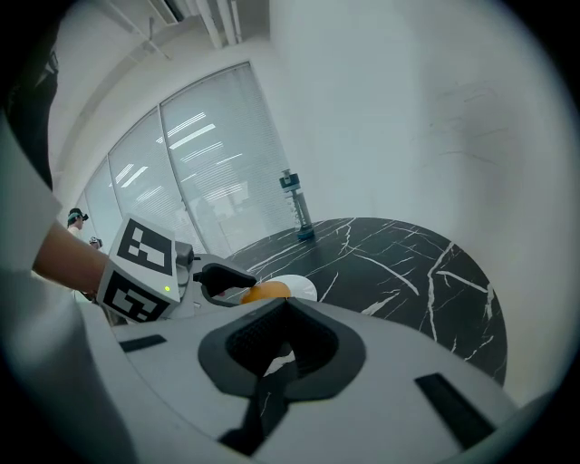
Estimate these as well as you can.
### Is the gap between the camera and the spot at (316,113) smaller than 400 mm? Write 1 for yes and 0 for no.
0

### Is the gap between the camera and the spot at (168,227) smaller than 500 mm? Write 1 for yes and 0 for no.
0

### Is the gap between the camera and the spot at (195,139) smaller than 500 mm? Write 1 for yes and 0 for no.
0

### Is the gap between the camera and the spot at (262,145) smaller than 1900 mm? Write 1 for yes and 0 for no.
1

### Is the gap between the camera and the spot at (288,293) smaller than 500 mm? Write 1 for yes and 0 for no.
1

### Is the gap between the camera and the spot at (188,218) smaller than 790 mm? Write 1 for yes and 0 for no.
0

